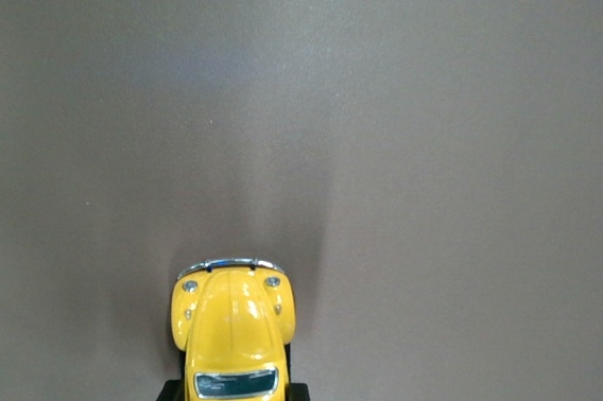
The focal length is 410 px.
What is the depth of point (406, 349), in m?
0.178
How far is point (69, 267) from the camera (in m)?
0.158
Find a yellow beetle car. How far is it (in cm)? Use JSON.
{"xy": [234, 315], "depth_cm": 14.8}
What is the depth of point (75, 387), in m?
0.164
